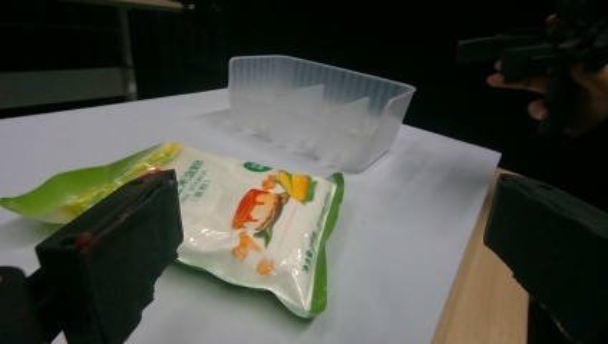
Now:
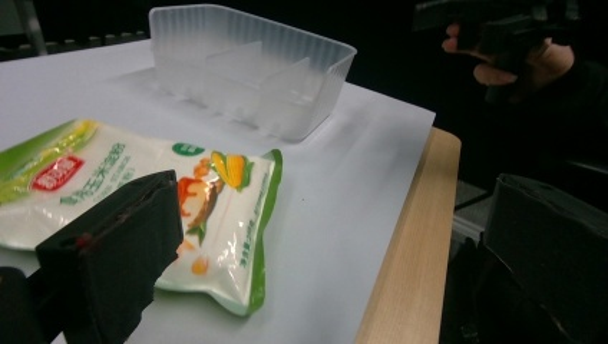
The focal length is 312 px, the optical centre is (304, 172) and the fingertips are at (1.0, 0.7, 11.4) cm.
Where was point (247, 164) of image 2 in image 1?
[311, 182]
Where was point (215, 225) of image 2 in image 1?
[280, 231]
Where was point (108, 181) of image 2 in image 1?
[187, 190]
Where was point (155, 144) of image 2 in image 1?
[229, 161]
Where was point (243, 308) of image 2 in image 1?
[304, 312]
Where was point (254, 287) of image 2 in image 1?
[316, 293]
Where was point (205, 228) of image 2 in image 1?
[271, 233]
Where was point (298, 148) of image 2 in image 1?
[358, 177]
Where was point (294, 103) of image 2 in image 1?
[354, 135]
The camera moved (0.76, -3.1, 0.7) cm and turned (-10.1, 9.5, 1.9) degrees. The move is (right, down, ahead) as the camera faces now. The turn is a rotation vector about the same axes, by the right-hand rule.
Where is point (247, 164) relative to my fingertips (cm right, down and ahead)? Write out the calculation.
In image 1: (311, 182)
Lens distortion: small
Without the rotation = (311, 182) rotated by (10.1, -9.5, -1.9) degrees = (258, 127)
Shift in y = 127 - 164 = -37 px
Pixels from centre = 127 - 172 = -45 px
Depth = (focal length * move down - pixels from centre * move ahead) / shift = (312 * (-3.1) - (-45) * 0.7) / (-37) = (-967.2 - (-31.5)) / (-37) = -935.7 / (-37) = 25.3 cm
Right of the camera = (x - centre x) * depth / focal length = (247 - 304) * 25.3 / 312 = -4.6 cm
Down from the camera = (y - centre y) * depth / focal length = (164 - 172) * 25.3 / 312 = -0.6 cm
From the fingertips = (right, down, depth) - fingertips = (-4.6, -0.6, 25.3) - (1.0, 0.7, 11.4) = (-5.6, -1.3, 13.9) cm
Would the fingertips close on that exact spot? no
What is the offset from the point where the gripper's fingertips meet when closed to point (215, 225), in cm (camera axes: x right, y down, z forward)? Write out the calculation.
In image 1: (280, 231)
Lens distortion: small
Without the rotation = (280, 231) rotated by (10.1, -9.5, -1.9) degrees = (229, 178)
Shift in y = 178 - 225 = -47 px
Pixels from centre = 178 - 172 = 6 px
Depth = (focal length * move down - pixels from centre * move ahead) / shift = (312 * (-3.1) - 6 * 0.7) / (-47) = (-967.2 - 4.2) / (-47) = -971.4 / (-47) = 20.7 cm
Right of the camera = (x - centre x) * depth / focal length = (215 - 304) * 20.7 / 312 = -5.9 cm
Down from the camera = (y - centre y) * depth / focal length = (225 - 172) * 20.7 / 312 = 3.5 cm
From the fingertips = (right, down, depth) - fingertips = (-5.9, 3.5, 20.7) - (1.0, 0.7, 11.4) = (-6.9, 2.8, 9.3) cm
Would the fingertips close on that exact spot? no
